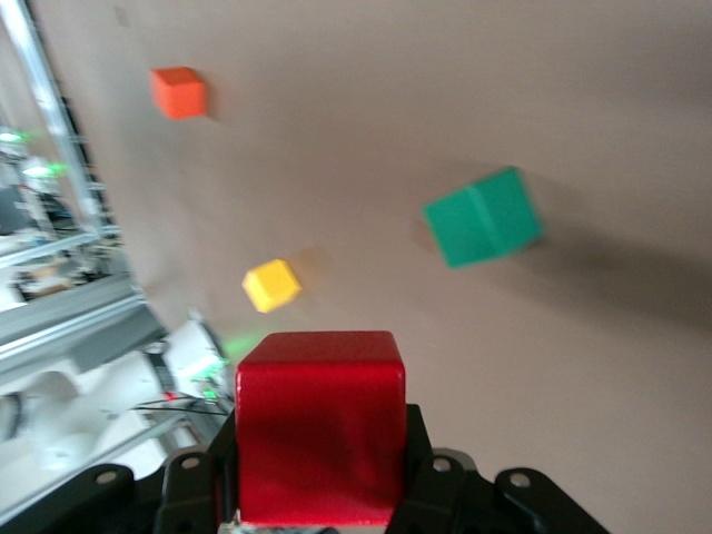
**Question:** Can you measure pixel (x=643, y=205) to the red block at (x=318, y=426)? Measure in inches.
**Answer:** approximately 8.6 inches

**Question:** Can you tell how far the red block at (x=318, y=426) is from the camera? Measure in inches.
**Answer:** approximately 4.9 inches

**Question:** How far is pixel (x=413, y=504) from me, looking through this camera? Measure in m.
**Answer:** approximately 0.094 meters

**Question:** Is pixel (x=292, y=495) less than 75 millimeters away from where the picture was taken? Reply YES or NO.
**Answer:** NO

